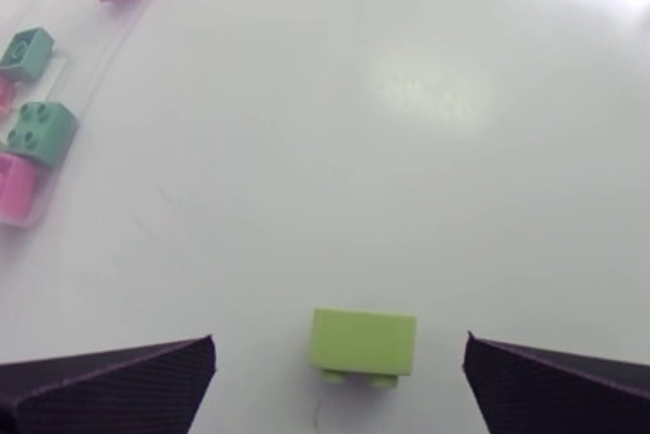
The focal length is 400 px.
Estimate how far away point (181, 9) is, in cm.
19.8
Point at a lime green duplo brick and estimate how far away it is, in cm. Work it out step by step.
Position in the image: (362, 343)
Edge pixels: (310, 342), (413, 353)
Apparent span = sqrt((413 - 310)**2 + (353 - 342)**2) = 104 px
True span ~ 3.2 cm
Depth = focal length * true span / apparent span = 400 * 3.2 / 104 = 12.3 cm
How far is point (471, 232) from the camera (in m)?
0.16
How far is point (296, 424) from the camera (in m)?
0.14
